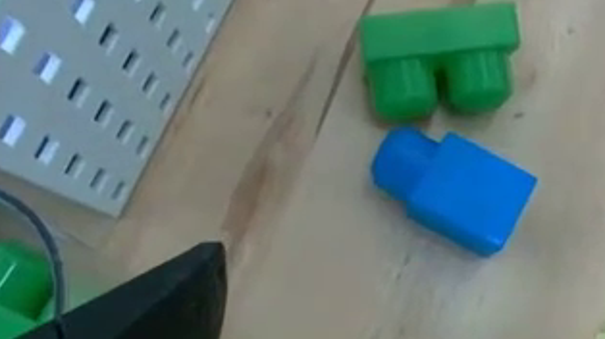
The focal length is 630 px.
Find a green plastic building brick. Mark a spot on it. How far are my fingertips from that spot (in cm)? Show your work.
Where the fingertips would meet: pixel (438, 265), depth ≈ 11.0 cm
Green plastic building brick: pixel (449, 45), depth ≈ 24.7 cm
Forward = object depth − fingertip depth = 24.7 − 11.0 = 13.7 cm
Right of the fingertips ≈ 1.7 cm
Down from the fingertips ≈ -6.3 cm
Distance = √(forward² + right² + down²) = √(13.7² + 1.7² + (-6.3)²) = 15.2 cm
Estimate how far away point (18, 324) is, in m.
0.21
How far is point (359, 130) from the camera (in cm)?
26.9
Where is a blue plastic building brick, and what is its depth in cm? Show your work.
Location: (463, 189)
Opposite edges: (379, 148), (517, 221)
Span in the image = √((517 − 379)² + (221 − 148)²) = 156 px
Actual span ≈ 5.8 cm
Distance from the camera = focal length × actual span / span in the image = 630 × 5.8 / 156 = 23.4 cm
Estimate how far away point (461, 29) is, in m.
0.25
